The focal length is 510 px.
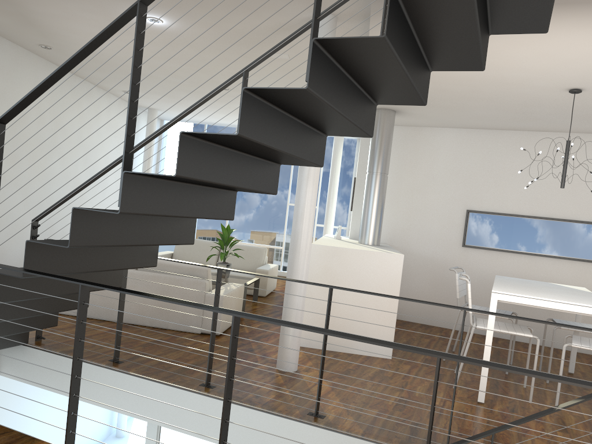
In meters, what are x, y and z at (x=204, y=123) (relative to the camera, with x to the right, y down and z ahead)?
(-1.54, -1.88, 8.62)

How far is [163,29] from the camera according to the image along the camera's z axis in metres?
4.06

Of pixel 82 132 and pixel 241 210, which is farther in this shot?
pixel 241 210

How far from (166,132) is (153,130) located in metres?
1.06

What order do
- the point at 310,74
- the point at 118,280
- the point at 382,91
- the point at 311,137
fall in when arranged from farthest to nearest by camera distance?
the point at 118,280 → the point at 311,137 → the point at 382,91 → the point at 310,74

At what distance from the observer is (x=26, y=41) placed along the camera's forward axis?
4844 mm

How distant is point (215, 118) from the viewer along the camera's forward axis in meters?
7.97

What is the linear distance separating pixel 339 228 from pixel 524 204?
76.6 inches

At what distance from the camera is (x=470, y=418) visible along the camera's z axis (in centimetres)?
298

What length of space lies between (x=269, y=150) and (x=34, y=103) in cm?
426

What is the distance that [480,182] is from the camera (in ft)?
18.1

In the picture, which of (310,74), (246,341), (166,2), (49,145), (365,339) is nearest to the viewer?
(365,339)

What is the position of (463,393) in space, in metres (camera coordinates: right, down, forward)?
(1.12, 1.06, 3.43)

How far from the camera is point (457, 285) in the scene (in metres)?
4.22

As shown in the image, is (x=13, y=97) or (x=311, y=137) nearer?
(x=311, y=137)

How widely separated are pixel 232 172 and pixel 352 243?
2937 millimetres

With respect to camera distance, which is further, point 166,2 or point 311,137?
point 166,2

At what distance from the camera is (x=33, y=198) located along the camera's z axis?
18.2 feet

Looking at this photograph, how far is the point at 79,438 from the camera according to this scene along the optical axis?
704 centimetres

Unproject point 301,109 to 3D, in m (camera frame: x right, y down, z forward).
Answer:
(0.02, -0.51, 2.07)

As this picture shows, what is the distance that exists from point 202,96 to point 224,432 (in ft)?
17.6

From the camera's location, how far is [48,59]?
5.46 meters

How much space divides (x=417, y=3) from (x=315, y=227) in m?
6.86
